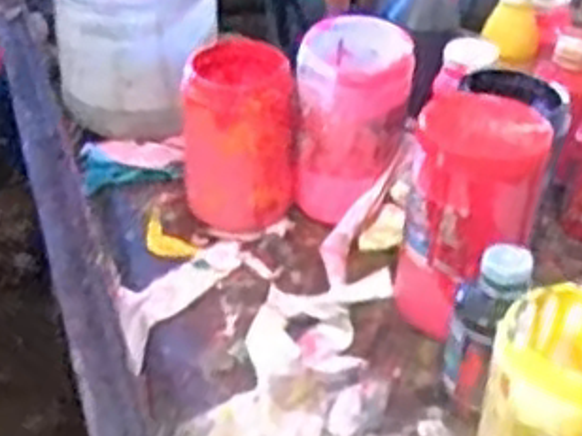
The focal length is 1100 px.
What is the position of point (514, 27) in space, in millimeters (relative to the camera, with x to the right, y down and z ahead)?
(225, -194, 1133)

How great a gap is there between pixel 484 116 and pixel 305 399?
0.800 feet

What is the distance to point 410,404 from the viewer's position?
2.714 ft

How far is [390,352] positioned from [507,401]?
23.5 cm

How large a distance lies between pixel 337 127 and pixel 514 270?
0.236 meters

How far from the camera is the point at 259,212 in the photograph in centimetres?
99.2

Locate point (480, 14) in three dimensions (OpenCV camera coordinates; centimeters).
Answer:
(20.3, -22.0, 120.0)

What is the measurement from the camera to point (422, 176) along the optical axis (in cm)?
82.8

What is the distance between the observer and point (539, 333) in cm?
70.9

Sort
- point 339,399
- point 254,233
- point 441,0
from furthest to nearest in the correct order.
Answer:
point 441,0 → point 254,233 → point 339,399

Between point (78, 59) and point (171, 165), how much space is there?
0.459 ft

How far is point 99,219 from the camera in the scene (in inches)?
40.03

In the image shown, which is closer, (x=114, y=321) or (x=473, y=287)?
(x=473, y=287)

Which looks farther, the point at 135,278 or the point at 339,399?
the point at 135,278

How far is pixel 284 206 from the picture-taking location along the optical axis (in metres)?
0.998

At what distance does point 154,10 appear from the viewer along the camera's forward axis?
3.332ft

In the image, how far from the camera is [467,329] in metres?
0.792

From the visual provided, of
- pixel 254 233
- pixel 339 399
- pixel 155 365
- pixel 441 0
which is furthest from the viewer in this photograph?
pixel 441 0

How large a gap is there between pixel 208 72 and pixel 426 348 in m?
0.312

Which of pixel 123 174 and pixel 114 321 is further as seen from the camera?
pixel 123 174

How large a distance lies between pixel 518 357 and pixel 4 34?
966mm

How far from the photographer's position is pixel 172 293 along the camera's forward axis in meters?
0.928

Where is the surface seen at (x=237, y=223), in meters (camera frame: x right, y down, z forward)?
(-0.049, 0.005, 1.003)
